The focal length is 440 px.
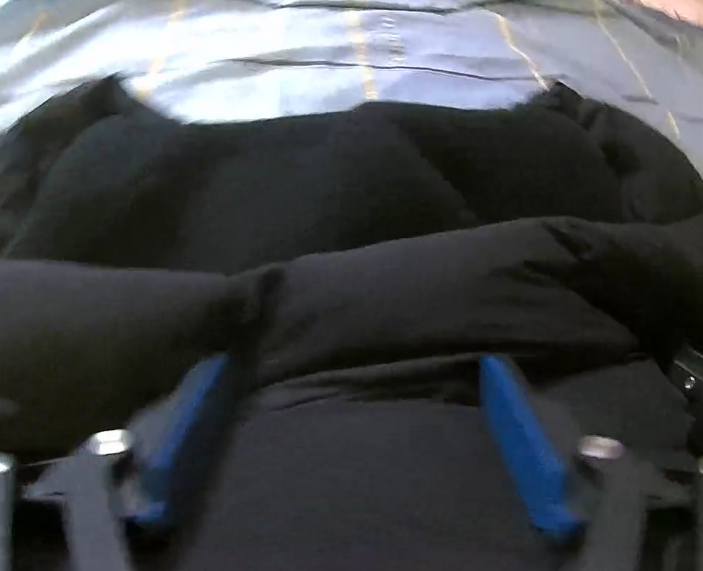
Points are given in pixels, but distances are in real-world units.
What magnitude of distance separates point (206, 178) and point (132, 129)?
0.04 metres

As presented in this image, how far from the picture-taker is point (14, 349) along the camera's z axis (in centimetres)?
9.5

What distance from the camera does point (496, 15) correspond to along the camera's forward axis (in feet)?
1.20

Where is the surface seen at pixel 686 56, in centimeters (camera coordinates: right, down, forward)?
(44.4, -28.7, 39.3)

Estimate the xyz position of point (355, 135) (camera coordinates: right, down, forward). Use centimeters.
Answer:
(0.2, -6.3, 17.8)

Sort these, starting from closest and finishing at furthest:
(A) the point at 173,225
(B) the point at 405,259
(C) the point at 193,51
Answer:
(B) the point at 405,259 < (A) the point at 173,225 < (C) the point at 193,51

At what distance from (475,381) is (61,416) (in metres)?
0.12

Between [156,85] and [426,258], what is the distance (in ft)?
0.77

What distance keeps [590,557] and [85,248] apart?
18.7cm

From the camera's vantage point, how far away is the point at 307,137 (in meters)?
0.18

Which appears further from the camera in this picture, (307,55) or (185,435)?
(307,55)

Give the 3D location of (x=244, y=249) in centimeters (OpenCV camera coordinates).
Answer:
(-4.1, -1.4, 16.6)

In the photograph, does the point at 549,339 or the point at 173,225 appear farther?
the point at 173,225

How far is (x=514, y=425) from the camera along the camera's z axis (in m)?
0.09

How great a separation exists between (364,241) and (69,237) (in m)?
0.12

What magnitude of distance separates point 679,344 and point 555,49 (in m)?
0.33

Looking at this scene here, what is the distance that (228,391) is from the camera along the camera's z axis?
10.5 cm

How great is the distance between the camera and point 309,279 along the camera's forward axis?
0.409 ft

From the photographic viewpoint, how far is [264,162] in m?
0.18

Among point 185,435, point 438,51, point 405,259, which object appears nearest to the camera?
point 185,435

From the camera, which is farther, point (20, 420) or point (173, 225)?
point (173, 225)

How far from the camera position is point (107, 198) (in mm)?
161

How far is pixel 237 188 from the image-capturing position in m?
0.18
